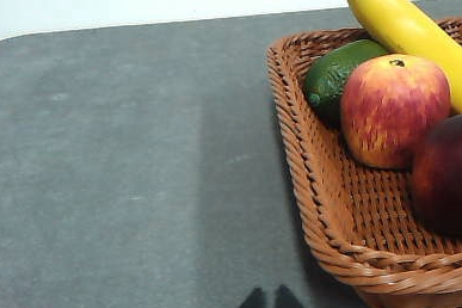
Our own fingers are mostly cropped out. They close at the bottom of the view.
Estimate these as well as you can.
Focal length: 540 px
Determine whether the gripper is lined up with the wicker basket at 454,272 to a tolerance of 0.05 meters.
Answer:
no
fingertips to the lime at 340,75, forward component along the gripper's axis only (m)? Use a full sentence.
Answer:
Depth-wise, along the approach, the lime at 340,75 lies in front of the fingers by 0.280 meters.
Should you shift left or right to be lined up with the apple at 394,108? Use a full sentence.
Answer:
In this image, the apple at 394,108 sits on the gripper's right.
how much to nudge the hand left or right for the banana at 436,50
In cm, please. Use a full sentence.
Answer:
Relative to the jaws, the side-to-side position of the banana at 436,50 is 11.7 centimeters to the right.
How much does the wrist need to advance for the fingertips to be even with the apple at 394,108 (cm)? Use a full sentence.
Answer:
The forward distance from the fingertips along the tool axis to the apple at 394,108 is 21.1 centimeters.
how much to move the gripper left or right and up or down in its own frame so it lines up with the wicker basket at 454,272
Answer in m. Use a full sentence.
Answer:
Aligning the claw with the wicker basket at 454,272 in the gripper's own frame takes 0.069 meters to the right and 0.038 meters down.
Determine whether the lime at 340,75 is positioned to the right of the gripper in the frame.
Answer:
yes
